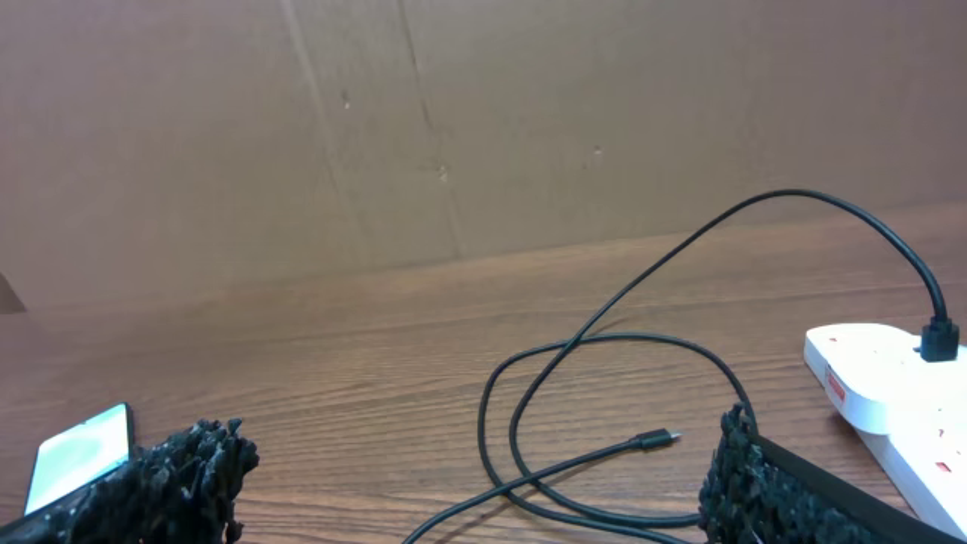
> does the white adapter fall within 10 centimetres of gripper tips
no
